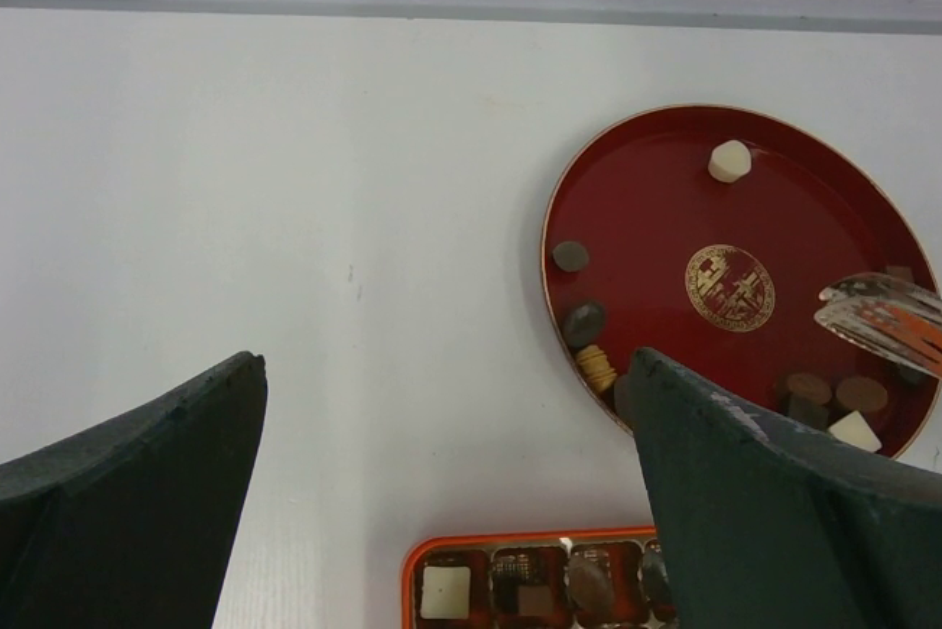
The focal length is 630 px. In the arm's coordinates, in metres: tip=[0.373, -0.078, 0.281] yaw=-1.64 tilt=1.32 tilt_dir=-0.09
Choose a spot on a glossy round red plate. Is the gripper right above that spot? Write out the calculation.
Glossy round red plate: pixel (717, 256)
Going straight down, the gripper lands at: (411, 491)
Offset right in the image ~ 0.229 m
Offset up in the image ~ 0.170 m
Image right, in the arm's axes = (cos(yaw), sin(yaw)) = (cos(-1.64), sin(-1.64)) = (-0.069, -0.998)
Image up, in the arm's axes = (-sin(yaw), cos(yaw)) = (0.998, -0.069)
Move = offset right * image right + offset up * image up = 0.229 * (-0.069, -0.998) + 0.170 * (0.998, -0.069) = (0.154, -0.240) m
Target = tip + move = (0.373, -0.078) + (0.154, -0.240) = (0.527, -0.318) m
Length of the move = sqrt(0.154**2 + (-0.240)**2) = 0.285 m
Lined up (within 0.02 m)? 0.285 >= 0.02, so no
